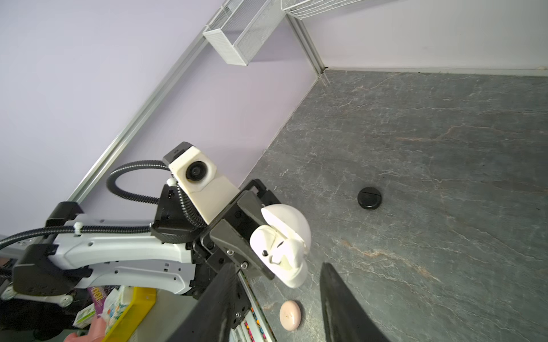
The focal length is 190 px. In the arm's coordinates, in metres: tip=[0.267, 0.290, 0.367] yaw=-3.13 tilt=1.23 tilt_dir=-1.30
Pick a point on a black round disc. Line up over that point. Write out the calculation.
Black round disc: pixel (370, 197)
Where the gripper would land: (399, 310)
Error right in the picture ≈ 0.013 m (measured parallel to the ground, though from here the point appears left of the landing spot)
Error up in the picture ≈ 0.187 m
Picture right, in the arm's axes = (cos(yaw), sin(yaw)) = (cos(-3.13), sin(-3.13)) = (-1.000, -0.012)
Picture up, in the arm's axes = (-sin(yaw), cos(yaw)) = (0.012, -1.000)
Move = error right × picture right + error up × picture up = 0.013 × (-1.000, -0.012) + 0.187 × (0.012, -1.000) = (-0.011, -0.187) m
New position = tip + move = (0.267, 0.290) + (-0.011, -0.187) = (0.256, 0.103) m
Length of the move = √((-0.011)² + (-0.187)²) = 0.187 m
Lined up already (within 0.02 m)? 0.187 ≥ 0.02, so no
